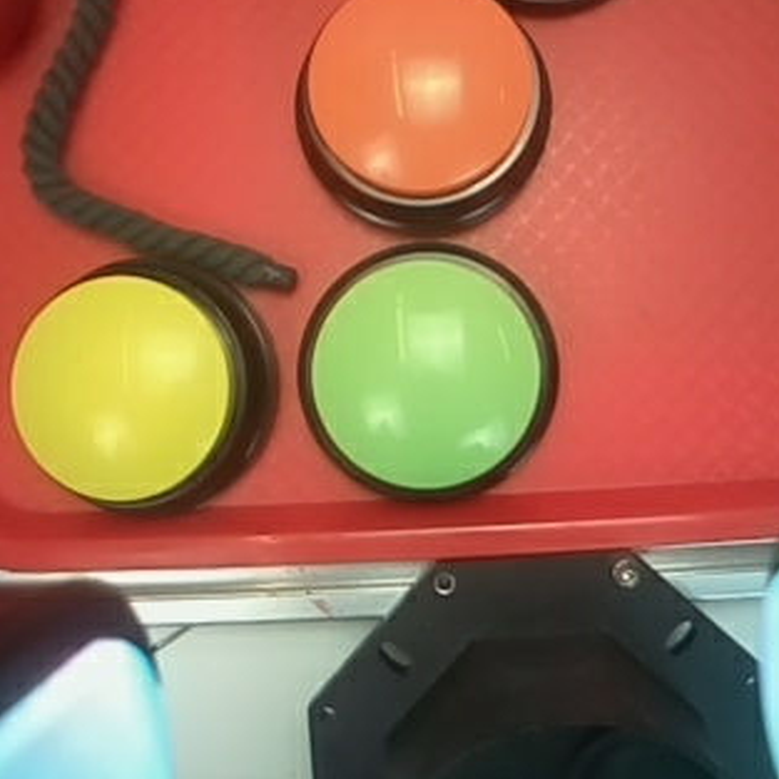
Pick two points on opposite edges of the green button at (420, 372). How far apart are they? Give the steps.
Actual size ≈ 7.8 cm
Edges: (302, 372), (553, 372)
Size in the image = 553 - 302 = 251 px
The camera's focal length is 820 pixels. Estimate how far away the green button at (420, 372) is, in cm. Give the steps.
Distance = focal length × actual size / size in the image = 820 × 7.8 / 251 = 25.5 cm
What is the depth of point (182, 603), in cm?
27.5
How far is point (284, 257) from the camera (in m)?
0.285
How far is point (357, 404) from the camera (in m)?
0.251
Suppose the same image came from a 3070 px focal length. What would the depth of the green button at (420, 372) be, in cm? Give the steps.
Distance = focal length × actual size / size in the image = 3070 × 7.8 / 251 = 95.4 cm
